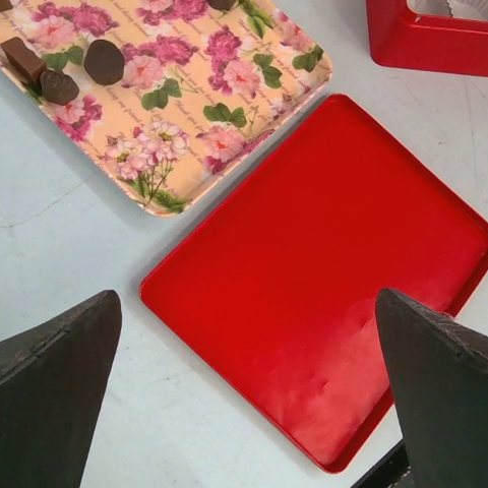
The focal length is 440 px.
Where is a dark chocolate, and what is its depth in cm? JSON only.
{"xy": [106, 60], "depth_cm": 34.3}
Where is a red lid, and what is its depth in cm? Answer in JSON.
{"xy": [342, 224], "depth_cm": 36.6}
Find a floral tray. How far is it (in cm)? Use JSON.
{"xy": [225, 70], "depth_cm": 37.9}
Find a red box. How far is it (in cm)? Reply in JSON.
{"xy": [429, 43], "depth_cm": 37.7}
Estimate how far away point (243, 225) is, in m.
0.35
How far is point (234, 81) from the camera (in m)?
0.38
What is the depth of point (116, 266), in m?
0.33
